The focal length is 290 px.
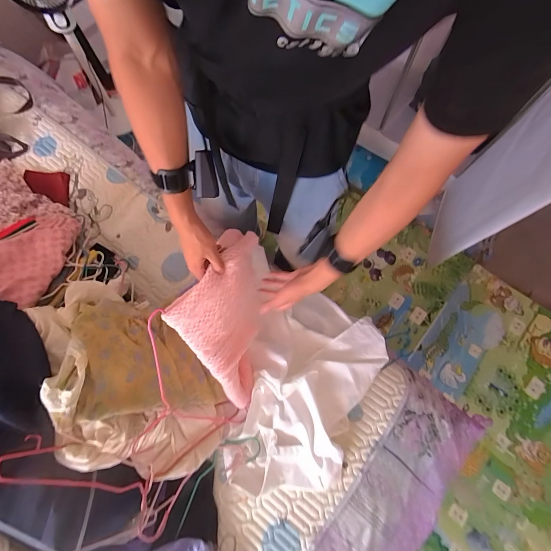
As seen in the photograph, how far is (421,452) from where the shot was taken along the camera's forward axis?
27.54 inches

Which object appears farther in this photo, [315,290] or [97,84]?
[97,84]

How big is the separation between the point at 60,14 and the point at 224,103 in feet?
3.699

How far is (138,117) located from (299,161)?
0.786 feet

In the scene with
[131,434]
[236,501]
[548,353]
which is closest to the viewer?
[131,434]

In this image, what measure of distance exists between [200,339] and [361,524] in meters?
0.546

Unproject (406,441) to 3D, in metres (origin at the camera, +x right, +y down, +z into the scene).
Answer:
(0.312, 0.395, 0.697)

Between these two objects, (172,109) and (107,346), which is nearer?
(172,109)

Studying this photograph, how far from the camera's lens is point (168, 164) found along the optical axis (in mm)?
424

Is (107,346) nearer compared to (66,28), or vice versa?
(107,346)

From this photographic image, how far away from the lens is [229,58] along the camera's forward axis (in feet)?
1.045

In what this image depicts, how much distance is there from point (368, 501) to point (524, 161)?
0.954 meters

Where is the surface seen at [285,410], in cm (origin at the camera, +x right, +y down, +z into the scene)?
(2.4, 32.8, 71.4)

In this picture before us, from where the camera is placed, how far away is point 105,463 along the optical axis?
1.767 feet

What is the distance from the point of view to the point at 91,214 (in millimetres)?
911

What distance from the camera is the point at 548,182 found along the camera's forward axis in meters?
0.696

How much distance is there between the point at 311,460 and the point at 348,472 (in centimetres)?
9.3

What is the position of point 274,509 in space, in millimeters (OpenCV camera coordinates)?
(-1, 540, 678)

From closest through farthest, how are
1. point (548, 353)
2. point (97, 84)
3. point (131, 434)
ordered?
point (131, 434), point (548, 353), point (97, 84)

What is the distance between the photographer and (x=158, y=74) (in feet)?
1.174

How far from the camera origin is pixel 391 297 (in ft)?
4.076

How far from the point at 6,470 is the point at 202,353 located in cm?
34.9

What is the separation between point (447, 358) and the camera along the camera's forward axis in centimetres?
118.6
